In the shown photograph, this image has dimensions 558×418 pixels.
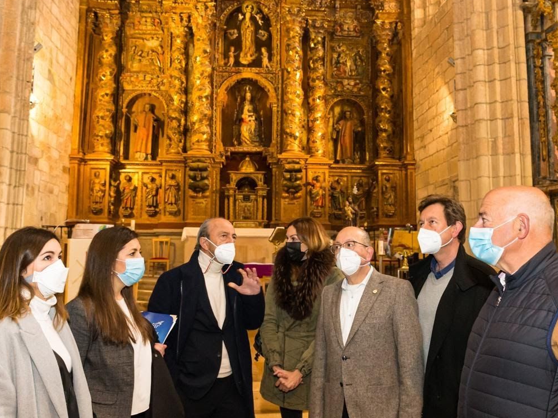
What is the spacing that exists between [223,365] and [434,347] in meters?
1.30

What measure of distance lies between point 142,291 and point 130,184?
4809mm

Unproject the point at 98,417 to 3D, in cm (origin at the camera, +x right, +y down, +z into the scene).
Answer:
(-86, 100, 226)

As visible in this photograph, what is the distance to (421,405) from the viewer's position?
2.31 metres

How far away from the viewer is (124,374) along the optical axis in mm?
2308

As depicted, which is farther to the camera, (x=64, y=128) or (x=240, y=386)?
(x=64, y=128)

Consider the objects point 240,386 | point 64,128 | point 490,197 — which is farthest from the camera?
point 64,128

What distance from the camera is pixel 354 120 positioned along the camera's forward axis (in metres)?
14.4

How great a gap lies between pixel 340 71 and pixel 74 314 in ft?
43.7

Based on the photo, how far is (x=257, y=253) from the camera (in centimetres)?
979

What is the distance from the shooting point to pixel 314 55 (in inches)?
556

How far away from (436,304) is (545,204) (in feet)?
3.45

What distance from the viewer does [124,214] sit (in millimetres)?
13235

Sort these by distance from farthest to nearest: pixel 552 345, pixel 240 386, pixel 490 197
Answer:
1. pixel 240 386
2. pixel 490 197
3. pixel 552 345

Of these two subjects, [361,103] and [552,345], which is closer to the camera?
[552,345]

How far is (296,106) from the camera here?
1362 cm

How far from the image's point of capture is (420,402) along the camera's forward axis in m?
2.32

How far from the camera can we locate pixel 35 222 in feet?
32.5

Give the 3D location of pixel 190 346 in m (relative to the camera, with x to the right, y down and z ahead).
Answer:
(-0.54, 0.85, 2.91)

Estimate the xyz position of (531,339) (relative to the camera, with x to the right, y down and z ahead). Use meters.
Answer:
(0.85, 0.44, 1.54)

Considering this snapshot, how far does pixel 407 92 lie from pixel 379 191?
3.03m

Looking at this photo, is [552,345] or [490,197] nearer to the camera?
[552,345]

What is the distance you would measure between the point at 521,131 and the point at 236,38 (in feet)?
32.0
